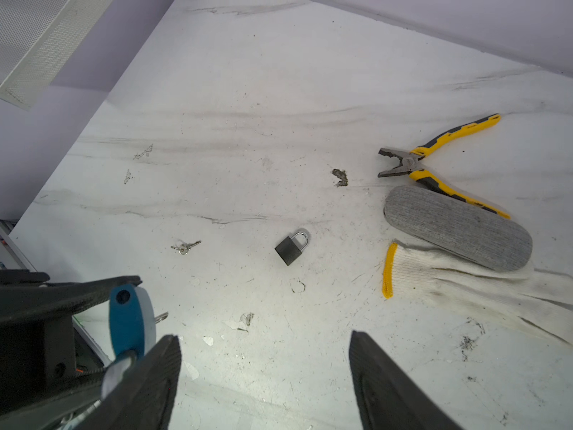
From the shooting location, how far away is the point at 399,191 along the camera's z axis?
1.130 feet

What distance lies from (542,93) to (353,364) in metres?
0.490

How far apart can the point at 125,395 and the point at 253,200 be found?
0.343m

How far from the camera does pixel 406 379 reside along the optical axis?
74 millimetres

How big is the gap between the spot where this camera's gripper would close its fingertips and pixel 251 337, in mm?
287

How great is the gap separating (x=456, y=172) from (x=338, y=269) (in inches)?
8.33

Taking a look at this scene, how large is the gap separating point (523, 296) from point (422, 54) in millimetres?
355

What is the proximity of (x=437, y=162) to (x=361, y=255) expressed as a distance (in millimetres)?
169

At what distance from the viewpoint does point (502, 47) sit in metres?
0.405

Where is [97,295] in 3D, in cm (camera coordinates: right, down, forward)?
(-10.2, 4.1, 12.1)

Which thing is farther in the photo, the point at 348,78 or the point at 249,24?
the point at 249,24

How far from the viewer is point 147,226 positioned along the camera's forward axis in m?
0.412

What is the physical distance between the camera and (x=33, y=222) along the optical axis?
1.458 ft

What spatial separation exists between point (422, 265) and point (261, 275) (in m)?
0.220

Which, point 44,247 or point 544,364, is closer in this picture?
point 544,364

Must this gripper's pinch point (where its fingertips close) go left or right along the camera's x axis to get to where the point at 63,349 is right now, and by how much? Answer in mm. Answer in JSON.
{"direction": "left", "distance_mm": 134}

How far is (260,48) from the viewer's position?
46.2 centimetres

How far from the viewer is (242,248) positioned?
0.383 metres

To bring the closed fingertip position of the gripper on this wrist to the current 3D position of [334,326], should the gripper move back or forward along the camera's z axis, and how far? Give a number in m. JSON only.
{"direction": "forward", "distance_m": 0.250}

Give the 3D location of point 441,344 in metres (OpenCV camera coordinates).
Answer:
(0.191, 0.151, 0.329)

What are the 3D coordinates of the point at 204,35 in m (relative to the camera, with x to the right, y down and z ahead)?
(-0.176, -0.359, 0.488)

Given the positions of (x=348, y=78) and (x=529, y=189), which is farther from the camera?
(x=348, y=78)

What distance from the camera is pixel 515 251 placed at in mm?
310

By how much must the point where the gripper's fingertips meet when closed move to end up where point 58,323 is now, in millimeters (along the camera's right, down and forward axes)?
(-138, 19, 50)

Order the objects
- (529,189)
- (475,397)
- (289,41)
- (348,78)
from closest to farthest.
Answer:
(475,397) < (529,189) < (348,78) < (289,41)

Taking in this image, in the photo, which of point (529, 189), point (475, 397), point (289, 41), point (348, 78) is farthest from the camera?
point (289, 41)

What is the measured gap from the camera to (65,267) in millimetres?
414
